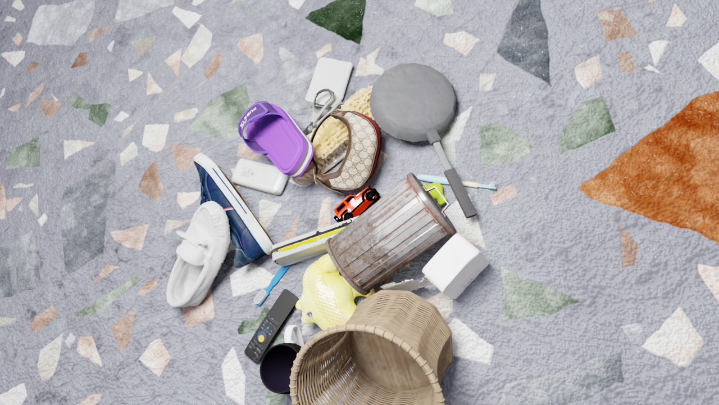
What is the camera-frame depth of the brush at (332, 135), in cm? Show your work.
Edge pixels: (372, 86), (296, 184)
Real span across the line of sight ~ 26.1 cm
Span in pixels = sqrt((372 - 296)**2 + (184 - 86)**2) = 124 px
Focal length ~ 520 px
Depth = focal length * real span / span in pixels = 520 * 26.1 / 124 = 109.5 cm
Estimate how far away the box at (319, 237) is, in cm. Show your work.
Edge pixels: (272, 247), (358, 217)
Real span across the line of sight ~ 17.8 cm
Span in pixels = sqrt((358 - 272)**2 + (247 - 217)**2) = 91 px
Depth = focal length * real span / span in pixels = 520 * 17.8 / 91 = 101.7 cm
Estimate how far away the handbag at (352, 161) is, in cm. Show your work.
Edge pixels: (358, 112), (339, 192)
Real span across the line of sight ~ 16.4 cm
Span in pixels = sqrt((358 - 339)**2 + (192 - 112)**2) = 82 px
Depth = focal length * real span / span in pixels = 520 * 16.4 / 82 = 104.0 cm
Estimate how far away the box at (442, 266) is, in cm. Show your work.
Edge pixels: (385, 289), (461, 235)
Real span across the line of sight ~ 16.4 cm
Span in pixels = sqrt((461 - 385)**2 + (289 - 235)**2) = 93 px
Depth = focal length * real span / span in pixels = 520 * 16.4 / 93 = 91.7 cm
